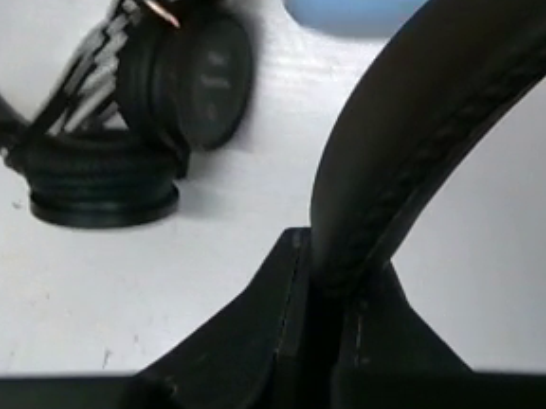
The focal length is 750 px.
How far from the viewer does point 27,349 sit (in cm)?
42.0

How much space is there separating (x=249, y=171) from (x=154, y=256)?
2.66 inches

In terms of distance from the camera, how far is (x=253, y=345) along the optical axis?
93 mm

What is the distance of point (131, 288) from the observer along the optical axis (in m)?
0.40

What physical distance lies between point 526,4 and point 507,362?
30.8cm

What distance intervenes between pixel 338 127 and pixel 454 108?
0.02m

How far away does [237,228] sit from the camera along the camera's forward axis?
38.4 cm

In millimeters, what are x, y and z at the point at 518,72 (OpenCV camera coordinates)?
(29, -16, 85)

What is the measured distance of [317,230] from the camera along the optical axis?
0.360ft

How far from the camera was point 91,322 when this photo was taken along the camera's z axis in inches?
16.13

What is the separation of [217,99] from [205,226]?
0.07 metres

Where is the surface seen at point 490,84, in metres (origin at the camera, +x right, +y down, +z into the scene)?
(0.026, -0.014, 0.087)

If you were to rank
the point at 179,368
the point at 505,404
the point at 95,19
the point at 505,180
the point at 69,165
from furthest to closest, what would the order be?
the point at 95,19 > the point at 505,180 > the point at 69,165 > the point at 179,368 > the point at 505,404

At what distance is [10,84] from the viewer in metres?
0.40

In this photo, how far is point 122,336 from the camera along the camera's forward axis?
407 millimetres

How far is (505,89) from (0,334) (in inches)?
15.21

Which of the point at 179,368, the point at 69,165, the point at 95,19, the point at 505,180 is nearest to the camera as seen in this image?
the point at 179,368

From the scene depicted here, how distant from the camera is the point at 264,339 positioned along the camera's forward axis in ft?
0.31

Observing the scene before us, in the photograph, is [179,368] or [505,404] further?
[179,368]

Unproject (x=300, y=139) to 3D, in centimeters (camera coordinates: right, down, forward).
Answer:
(1.4, -3.3, 37.0)

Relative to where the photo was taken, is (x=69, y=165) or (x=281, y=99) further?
(x=281, y=99)

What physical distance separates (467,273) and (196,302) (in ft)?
0.46

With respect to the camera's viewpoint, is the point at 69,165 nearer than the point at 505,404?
No
